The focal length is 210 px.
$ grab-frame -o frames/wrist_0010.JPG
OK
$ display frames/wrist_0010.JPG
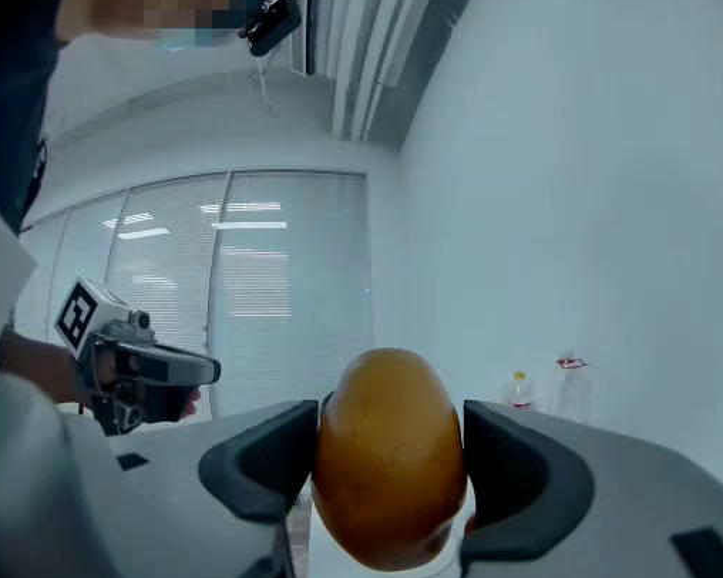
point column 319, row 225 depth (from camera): 5.3 ft
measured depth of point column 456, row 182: 2.9 ft
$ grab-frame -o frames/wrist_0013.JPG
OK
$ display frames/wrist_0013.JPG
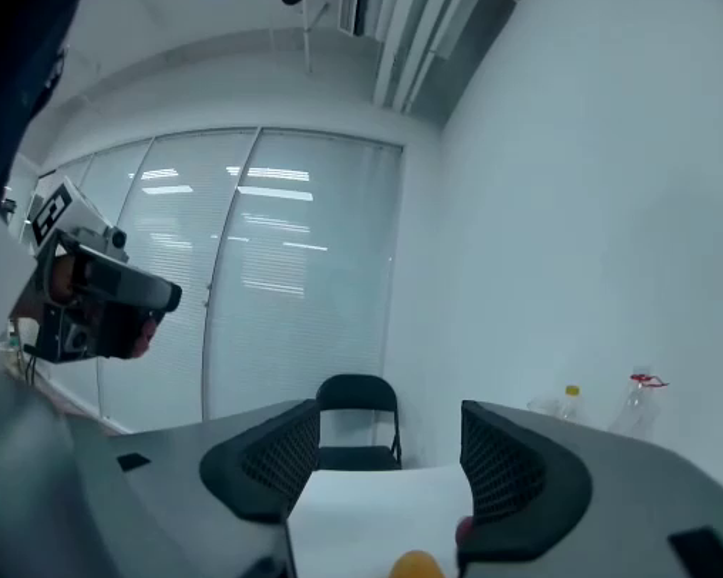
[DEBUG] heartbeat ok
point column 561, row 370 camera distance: 1.2 ft
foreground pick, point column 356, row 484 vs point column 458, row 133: point column 356, row 484
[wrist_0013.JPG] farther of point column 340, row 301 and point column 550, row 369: point column 340, row 301
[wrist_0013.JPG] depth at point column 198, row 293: 4.3 ft
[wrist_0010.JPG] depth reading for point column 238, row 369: 4.4 ft
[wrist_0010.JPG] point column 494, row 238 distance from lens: 2.1 ft
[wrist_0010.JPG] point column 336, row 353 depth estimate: 4.7 ft
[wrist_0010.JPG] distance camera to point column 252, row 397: 4.3 ft
